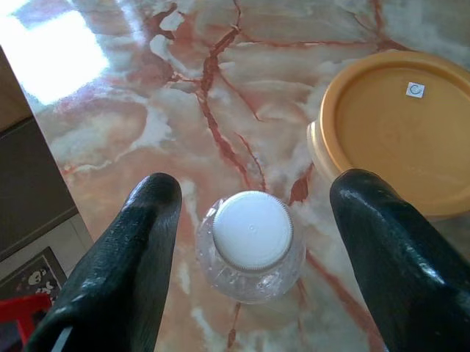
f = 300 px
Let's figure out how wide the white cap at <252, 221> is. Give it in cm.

2.9 cm

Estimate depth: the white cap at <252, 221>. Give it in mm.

110 mm

